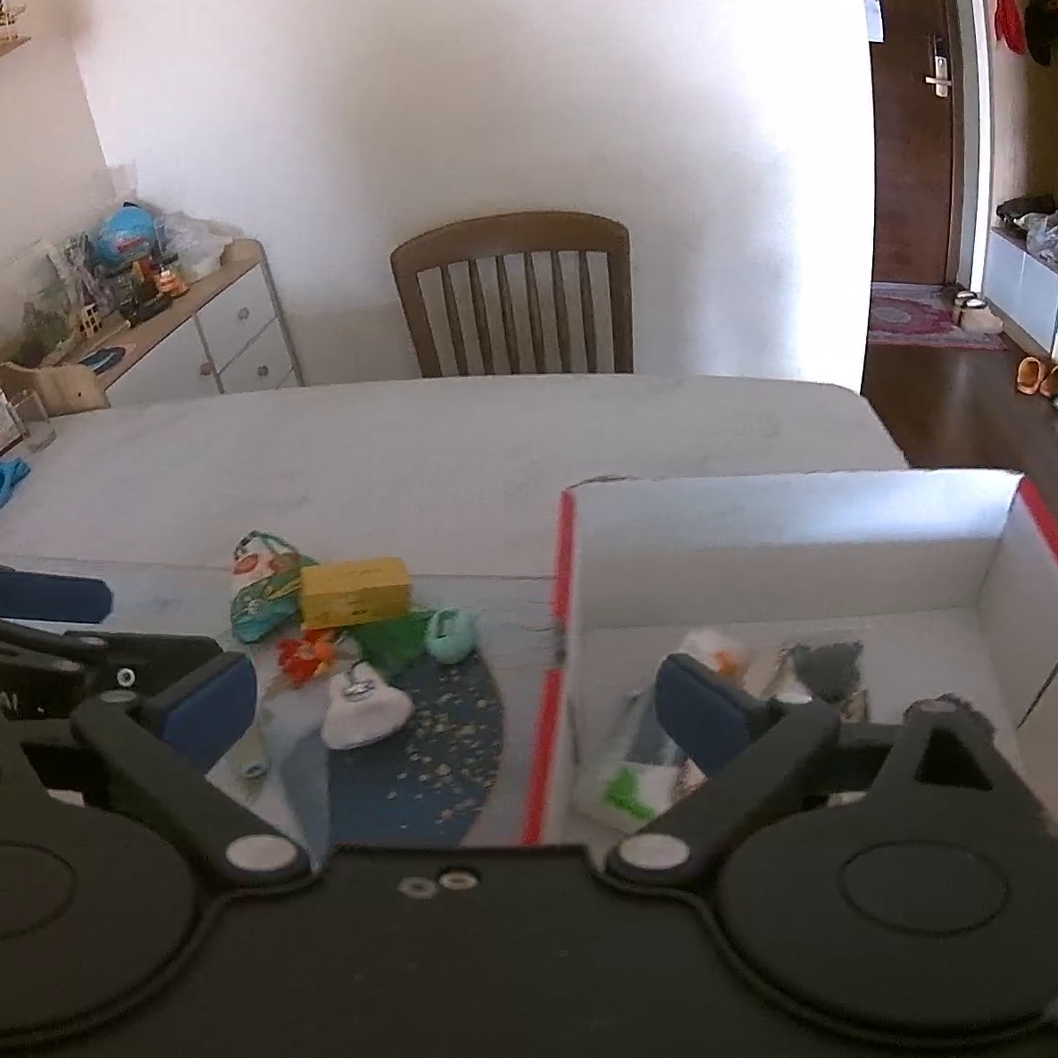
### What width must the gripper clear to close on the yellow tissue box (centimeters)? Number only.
4.1

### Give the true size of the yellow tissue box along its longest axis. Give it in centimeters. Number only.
7.0

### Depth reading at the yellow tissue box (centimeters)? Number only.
41.1

